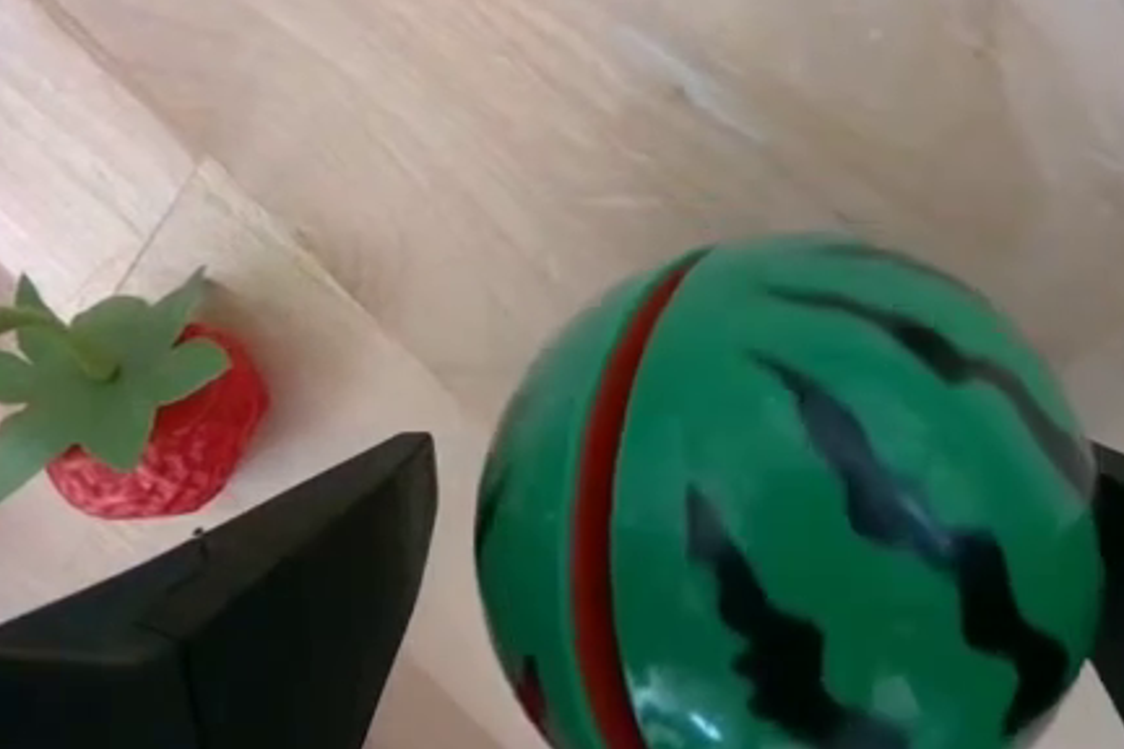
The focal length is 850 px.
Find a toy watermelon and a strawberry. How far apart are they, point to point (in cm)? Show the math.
Toy watermelon: at (789, 550), depth ≈ 6.6 cm
Strawberry: at (136, 386), depth ≈ 11.7 cm
Difference across the image ≈ 8.3 cm
Depth difference = 11.7 − 6.6 = 5.1 cm
Distance = √(difference across the image² + depth difference²) = √(8.3² + 5.1²) = 9.7 cm
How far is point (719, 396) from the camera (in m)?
0.070
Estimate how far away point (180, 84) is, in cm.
12.8
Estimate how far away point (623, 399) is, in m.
0.074
